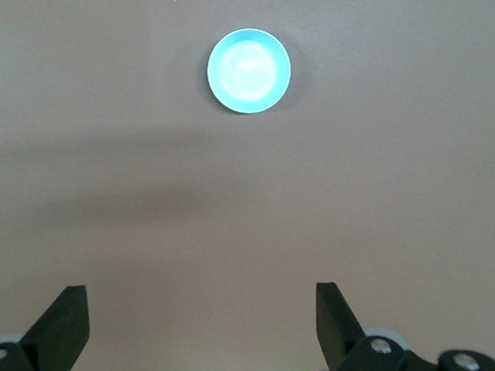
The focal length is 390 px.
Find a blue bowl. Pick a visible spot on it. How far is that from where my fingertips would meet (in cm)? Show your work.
Where the fingertips would meet: pixel (202, 290), depth ~ 16.4 cm
Blue bowl: pixel (249, 64), depth ~ 58.9 cm
Forward = object depth - fingertip depth = 58.9 - 16.4 = 42.5 cm
Right of the fingertips ~ 4.3 cm
Down from the fingertips ~ -18.8 cm
Distance = sqrt(forward**2 + right**2 + down**2) = sqrt(42.5**2 + 4.3**2 + (-18.8)**2) = 46.7 cm
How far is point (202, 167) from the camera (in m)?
0.626
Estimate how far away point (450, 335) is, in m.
0.678
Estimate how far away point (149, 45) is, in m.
0.591
